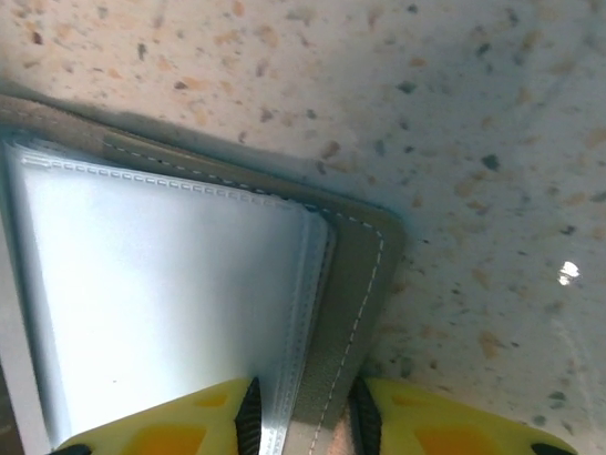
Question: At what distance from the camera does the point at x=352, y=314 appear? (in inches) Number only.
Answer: 3.3

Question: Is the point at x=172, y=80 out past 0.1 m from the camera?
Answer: No.

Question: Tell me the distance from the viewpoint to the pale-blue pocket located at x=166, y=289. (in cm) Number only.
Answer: 8.8

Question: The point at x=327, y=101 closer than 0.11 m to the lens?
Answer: Yes.

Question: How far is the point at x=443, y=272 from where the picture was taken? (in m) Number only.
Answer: 0.078

